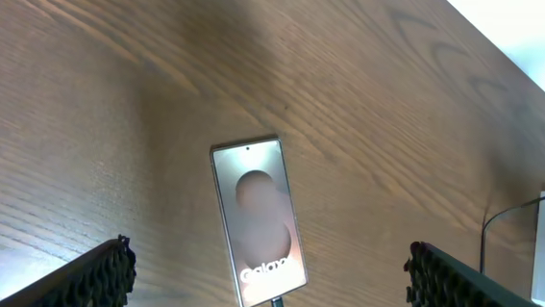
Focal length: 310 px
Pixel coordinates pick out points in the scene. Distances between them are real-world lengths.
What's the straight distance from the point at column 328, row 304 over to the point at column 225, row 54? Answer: 30.6 centimetres
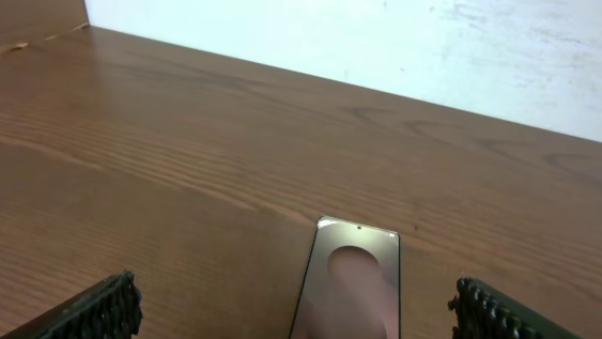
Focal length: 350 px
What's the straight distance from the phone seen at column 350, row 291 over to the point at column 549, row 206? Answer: 29.5 centimetres
